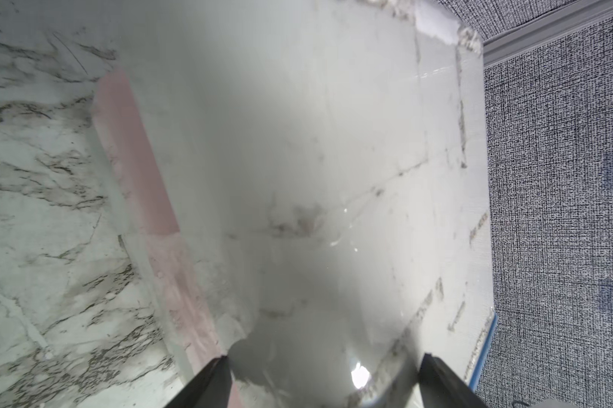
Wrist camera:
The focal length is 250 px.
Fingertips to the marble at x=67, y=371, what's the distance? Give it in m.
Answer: 0.213
